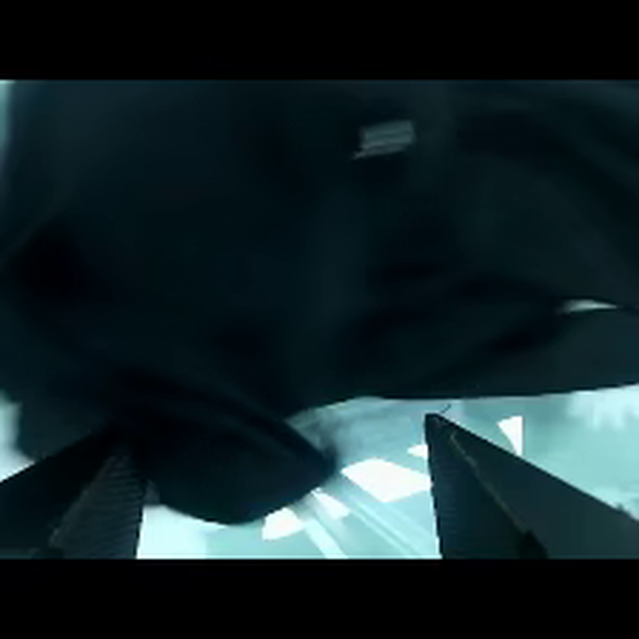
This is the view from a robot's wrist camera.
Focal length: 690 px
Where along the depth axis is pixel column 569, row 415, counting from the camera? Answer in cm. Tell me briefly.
Along the camera's viewing axis, pixel column 569, row 415 is 39.7 centimeters out.
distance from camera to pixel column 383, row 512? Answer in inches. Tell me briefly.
Pixel column 383, row 512 lies at roughly 13.4 inches from the camera.
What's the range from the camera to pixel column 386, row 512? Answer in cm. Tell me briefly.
The depth of pixel column 386, row 512 is 34.3 centimeters.
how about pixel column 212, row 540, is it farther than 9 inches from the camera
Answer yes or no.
Yes.
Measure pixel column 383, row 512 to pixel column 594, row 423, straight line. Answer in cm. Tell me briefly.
distance from pixel column 383, row 512 to pixel column 594, row 423 is roughly 15.5 centimeters
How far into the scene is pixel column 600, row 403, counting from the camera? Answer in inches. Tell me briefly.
The camera sees pixel column 600, row 403 at a depth of 16.1 inches.
